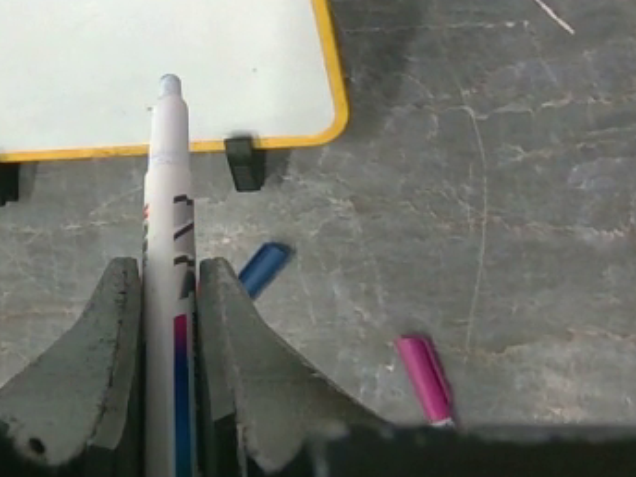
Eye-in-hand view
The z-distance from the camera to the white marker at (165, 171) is 15.6 cm.
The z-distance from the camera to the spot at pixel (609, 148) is 38.8 cm.
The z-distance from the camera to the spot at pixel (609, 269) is 38.8 cm.
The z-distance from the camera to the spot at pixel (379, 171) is 40.8 cm.
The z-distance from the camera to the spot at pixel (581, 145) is 39.0 cm.
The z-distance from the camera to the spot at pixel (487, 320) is 39.9 cm.
